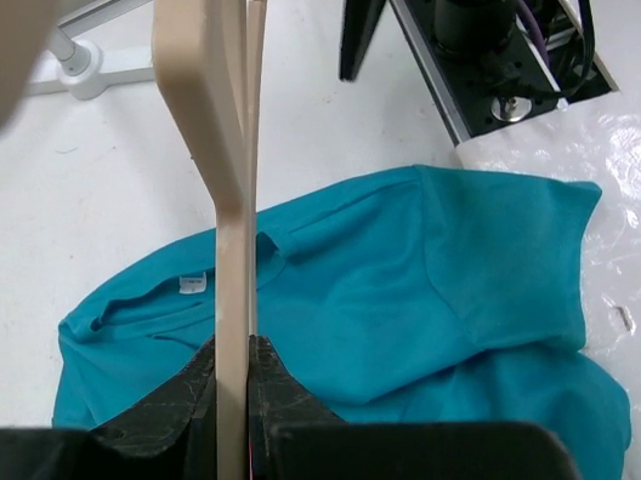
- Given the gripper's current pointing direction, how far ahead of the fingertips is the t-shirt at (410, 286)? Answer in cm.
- To be level with the t-shirt at (410, 286), the gripper must still advance 14.7 cm.
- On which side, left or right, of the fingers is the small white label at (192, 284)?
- Relative to my fingers, the small white label at (192, 284) is on my left.
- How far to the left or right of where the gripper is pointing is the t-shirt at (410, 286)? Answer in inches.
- The sideways correction needed to align the end effector with the t-shirt at (410, 286) is 4.8 in right.
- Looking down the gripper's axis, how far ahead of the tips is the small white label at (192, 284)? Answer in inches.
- The small white label at (192, 284) lies ahead of the gripper tips, along the gripper axis, by 7.6 in.
